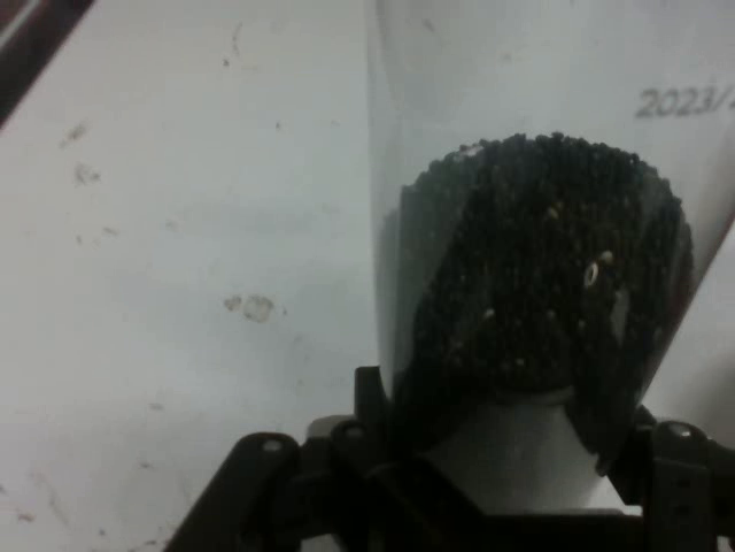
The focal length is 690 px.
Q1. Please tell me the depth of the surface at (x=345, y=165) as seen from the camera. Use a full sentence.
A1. The distance between the lens and the surface at (x=345, y=165) is 34.6 centimeters.

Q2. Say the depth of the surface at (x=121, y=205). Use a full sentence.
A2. The surface at (x=121, y=205) lies at roughly 32.6 centimeters from the camera.

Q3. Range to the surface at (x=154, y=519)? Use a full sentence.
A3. The surface at (x=154, y=519) is at a depth of 22.3 centimeters.

